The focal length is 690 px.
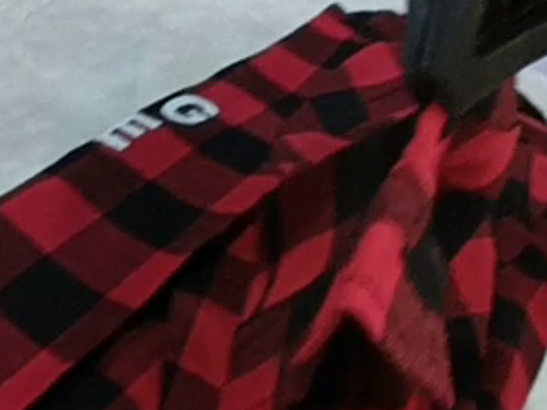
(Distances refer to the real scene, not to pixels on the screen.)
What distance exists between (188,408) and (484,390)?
0.135 m

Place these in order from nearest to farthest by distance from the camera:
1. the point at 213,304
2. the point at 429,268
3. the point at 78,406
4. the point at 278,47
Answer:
the point at 429,268, the point at 78,406, the point at 213,304, the point at 278,47

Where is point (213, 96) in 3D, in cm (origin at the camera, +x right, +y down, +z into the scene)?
(-3.8, -6.9, 44.1)

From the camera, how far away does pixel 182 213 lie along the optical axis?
35.3 centimetres

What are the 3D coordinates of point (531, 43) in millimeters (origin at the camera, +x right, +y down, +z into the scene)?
(65, -42, 167)

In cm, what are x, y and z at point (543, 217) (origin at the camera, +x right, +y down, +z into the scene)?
(18.4, 0.6, 45.0)

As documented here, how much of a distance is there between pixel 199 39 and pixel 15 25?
5.35 inches

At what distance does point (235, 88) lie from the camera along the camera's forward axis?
455 millimetres

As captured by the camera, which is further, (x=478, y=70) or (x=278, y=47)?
(x=278, y=47)

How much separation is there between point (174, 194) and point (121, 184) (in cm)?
2.8

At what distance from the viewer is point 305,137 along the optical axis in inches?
16.96

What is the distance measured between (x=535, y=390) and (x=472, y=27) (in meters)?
0.250

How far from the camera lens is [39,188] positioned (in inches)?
13.30

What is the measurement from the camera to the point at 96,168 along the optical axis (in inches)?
14.18

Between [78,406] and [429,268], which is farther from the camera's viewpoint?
[78,406]

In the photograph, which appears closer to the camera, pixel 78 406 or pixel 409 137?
pixel 409 137

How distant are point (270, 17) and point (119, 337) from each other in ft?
1.188

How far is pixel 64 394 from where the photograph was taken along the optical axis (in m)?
0.258

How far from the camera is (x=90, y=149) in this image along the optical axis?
375 millimetres

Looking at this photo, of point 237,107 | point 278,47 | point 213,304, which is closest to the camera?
point 213,304

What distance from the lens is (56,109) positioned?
40.7 centimetres

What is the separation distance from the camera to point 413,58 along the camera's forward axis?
0.516ft

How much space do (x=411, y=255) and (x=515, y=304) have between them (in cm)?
24.1
